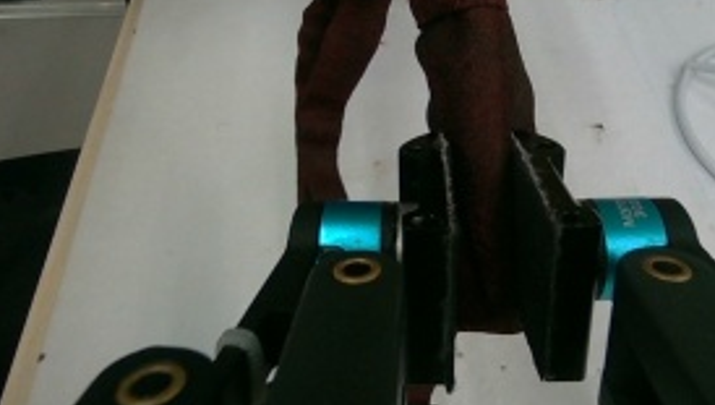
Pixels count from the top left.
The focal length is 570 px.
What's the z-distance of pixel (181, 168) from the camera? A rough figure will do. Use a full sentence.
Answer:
The distance from the camera to pixel (181, 168) comes out to 29 centimetres.
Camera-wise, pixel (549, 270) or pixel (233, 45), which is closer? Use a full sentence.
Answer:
When pixel (549, 270) and pixel (233, 45) are compared by distance to the camera, the closer is pixel (549, 270).
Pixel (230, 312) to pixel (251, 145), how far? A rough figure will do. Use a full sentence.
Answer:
Going straight from pixel (230, 312) to pixel (251, 145) covers 9 centimetres.
